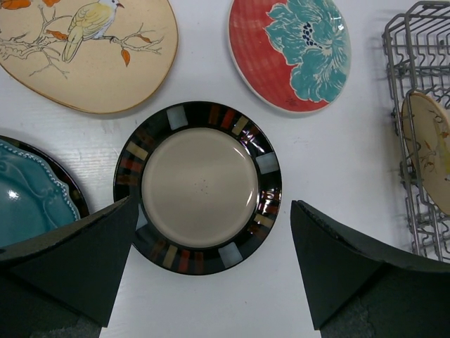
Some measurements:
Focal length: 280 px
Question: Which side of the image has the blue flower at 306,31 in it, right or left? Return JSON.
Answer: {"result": "right"}

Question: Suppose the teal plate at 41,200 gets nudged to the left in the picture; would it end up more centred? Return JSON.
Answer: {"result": "no"}

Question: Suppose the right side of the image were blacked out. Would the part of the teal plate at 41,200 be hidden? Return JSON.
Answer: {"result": "no"}

